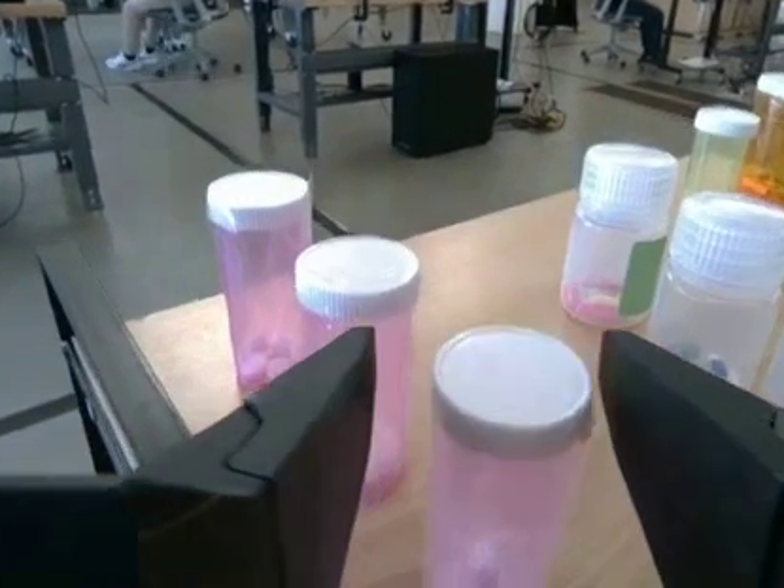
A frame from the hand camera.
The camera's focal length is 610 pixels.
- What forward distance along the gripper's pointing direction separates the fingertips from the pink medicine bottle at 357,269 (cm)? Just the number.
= 2.5
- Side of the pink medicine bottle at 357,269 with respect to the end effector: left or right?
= left
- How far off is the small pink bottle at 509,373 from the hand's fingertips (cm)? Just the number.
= 0.8
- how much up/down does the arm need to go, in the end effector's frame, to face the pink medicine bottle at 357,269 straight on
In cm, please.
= 0.7 up
